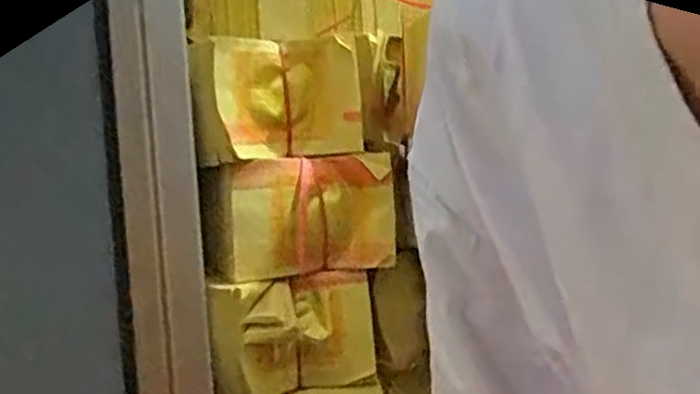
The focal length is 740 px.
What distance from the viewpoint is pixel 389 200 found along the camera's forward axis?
972 mm

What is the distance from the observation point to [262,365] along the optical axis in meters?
0.917

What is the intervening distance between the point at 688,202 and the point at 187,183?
0.484 metres

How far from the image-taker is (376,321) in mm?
1006

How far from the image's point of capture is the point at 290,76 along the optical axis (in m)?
0.956

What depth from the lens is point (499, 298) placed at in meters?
0.339

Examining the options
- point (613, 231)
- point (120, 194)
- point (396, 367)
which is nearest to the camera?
point (613, 231)

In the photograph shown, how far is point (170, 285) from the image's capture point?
0.640 m

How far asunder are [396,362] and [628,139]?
80.2cm

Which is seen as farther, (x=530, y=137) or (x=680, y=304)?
(x=530, y=137)

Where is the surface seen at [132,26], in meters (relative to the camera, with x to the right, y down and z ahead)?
(-0.180, -0.142, 0.614)

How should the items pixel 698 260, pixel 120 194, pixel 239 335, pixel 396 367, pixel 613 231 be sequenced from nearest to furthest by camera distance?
pixel 698 260 < pixel 613 231 < pixel 120 194 < pixel 239 335 < pixel 396 367

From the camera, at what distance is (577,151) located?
270mm

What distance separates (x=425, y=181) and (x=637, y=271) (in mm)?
108

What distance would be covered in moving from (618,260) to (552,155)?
0.149ft

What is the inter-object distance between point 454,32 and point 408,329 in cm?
77.4

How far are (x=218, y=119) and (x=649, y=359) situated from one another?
2.286 feet

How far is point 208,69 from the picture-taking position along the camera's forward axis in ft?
2.902

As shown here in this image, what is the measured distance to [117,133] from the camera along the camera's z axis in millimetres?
620

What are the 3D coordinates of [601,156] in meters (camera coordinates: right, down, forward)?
(0.089, -0.014, 0.263)

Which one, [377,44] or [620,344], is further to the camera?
[377,44]

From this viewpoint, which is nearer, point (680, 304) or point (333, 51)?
point (680, 304)

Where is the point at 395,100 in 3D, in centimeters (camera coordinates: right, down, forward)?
(6.8, -14.2, 109.0)
